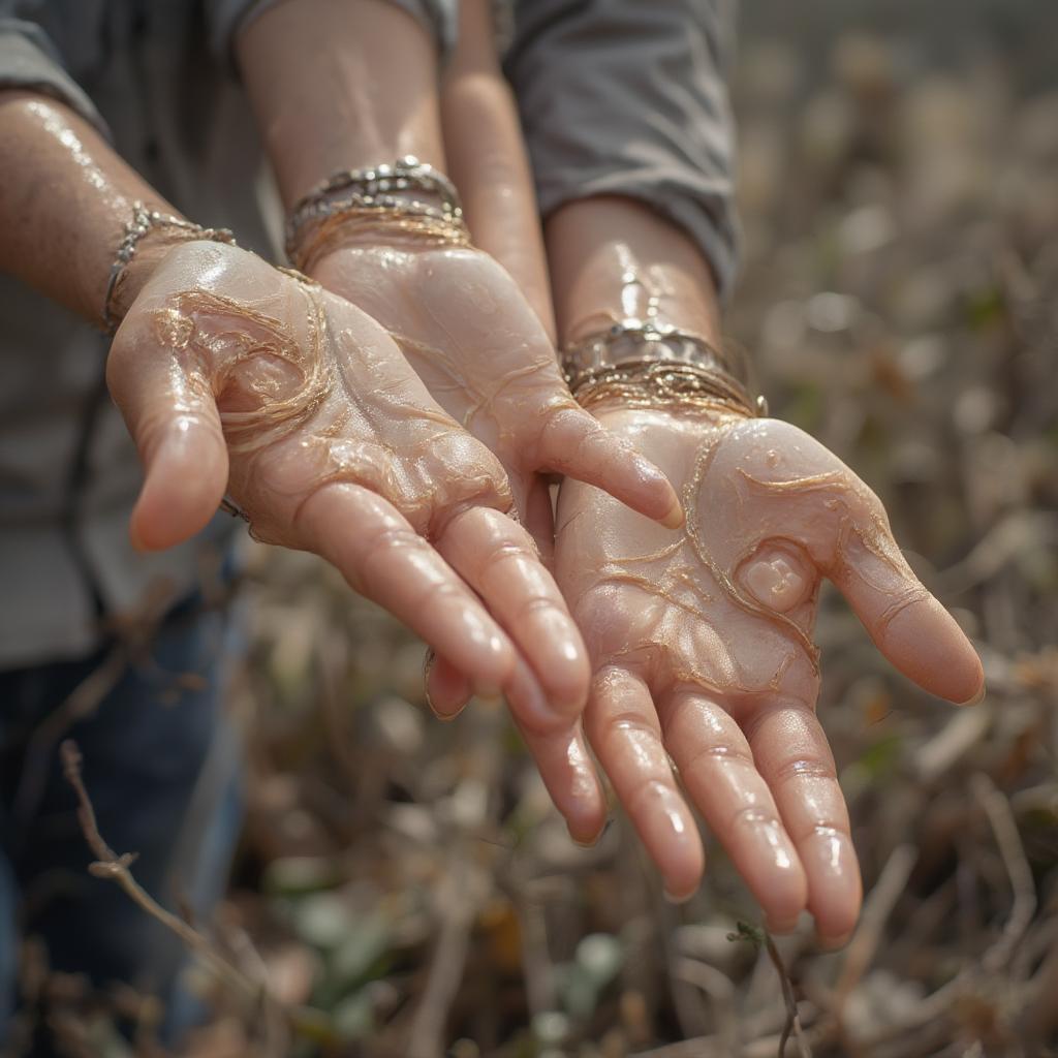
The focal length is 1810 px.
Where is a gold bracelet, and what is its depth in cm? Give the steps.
Position in the image: (656, 370)
Edge pixels: (563, 355), (766, 402)
Size in pixels = √((766 − 563)² + (402 − 355)²) = 208 px
Physical size ≈ 6.5 cm
Depth = focal length × physical size ÷ size in pixels = 1810 × 6.5 ÷ 208 = 56.6 cm
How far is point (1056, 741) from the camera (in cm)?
66.1
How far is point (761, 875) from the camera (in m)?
0.45
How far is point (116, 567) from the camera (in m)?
0.63
